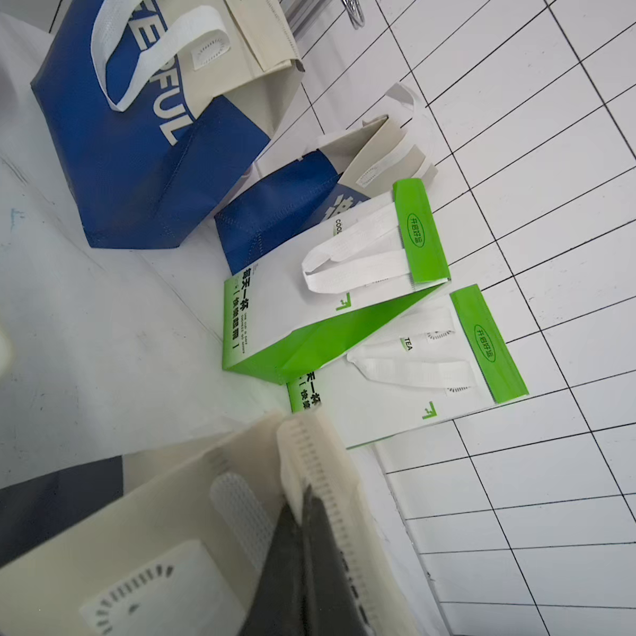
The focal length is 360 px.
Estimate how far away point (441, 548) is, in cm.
58.7
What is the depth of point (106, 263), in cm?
37.2
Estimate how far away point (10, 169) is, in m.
0.33
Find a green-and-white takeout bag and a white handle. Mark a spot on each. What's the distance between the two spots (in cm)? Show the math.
Green-and-white takeout bag: pixel (345, 276), depth ≈ 32.8 cm
White handle: pixel (201, 23), depth ≈ 26.1 cm
Offset across the image ≈ 20.3 cm
Depth offset = 32.8 - 26.1 = 6.7 cm
Total distance = √(offset across the image² + depth offset²) = √(20.3² + 6.7²) = 21.4 cm
